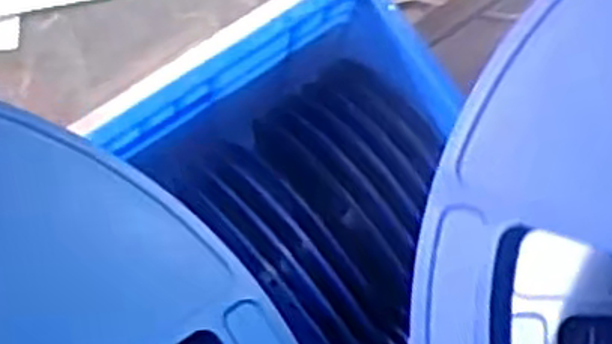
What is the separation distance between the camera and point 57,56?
0.982 m

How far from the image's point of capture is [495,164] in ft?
1.138

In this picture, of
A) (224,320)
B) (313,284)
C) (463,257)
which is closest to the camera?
(463,257)

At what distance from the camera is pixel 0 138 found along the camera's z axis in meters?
0.384

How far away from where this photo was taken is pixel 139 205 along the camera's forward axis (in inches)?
15.75

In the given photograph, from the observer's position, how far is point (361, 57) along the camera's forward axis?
103.1 cm

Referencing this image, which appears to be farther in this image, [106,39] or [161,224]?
[106,39]

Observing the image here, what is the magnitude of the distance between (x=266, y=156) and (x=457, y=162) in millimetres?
655

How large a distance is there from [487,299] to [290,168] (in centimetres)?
65.8

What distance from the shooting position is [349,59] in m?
1.036

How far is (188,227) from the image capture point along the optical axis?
0.403 meters

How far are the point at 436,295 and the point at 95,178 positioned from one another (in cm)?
14.3

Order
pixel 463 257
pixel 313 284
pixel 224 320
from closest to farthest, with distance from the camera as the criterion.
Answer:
pixel 463 257 < pixel 224 320 < pixel 313 284

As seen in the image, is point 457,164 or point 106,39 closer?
point 457,164

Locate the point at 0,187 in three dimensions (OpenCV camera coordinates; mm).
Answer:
(-113, 5, 380)

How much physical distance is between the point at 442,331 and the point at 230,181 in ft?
2.111

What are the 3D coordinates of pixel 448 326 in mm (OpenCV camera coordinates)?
(50, 54, 347)

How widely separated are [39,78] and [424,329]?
27.72 inches

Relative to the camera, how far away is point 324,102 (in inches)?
40.87

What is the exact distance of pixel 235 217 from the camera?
37.23 inches

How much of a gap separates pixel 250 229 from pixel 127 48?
221 millimetres

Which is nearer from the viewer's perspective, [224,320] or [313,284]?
[224,320]

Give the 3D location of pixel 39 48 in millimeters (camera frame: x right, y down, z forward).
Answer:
(-258, -120, 983)
